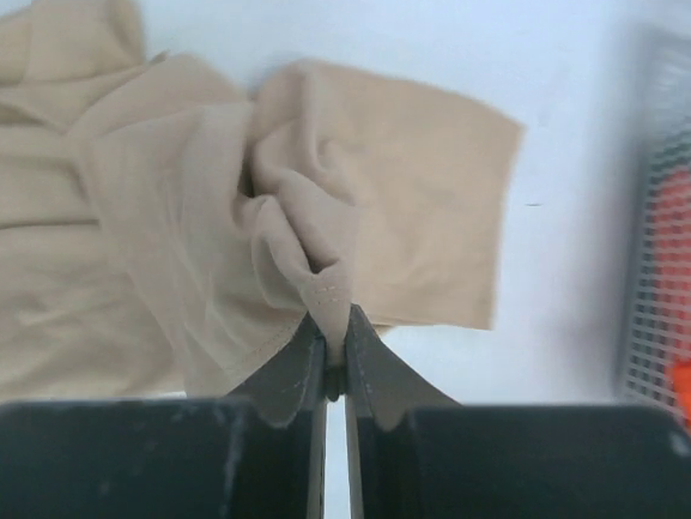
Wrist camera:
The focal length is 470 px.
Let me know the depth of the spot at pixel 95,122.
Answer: approximately 253 millimetres
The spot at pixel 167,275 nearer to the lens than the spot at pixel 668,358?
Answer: yep
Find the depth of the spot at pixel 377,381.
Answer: approximately 85 millimetres
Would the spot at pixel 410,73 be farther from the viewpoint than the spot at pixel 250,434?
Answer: yep
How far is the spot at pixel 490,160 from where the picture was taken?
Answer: approximately 338 millimetres
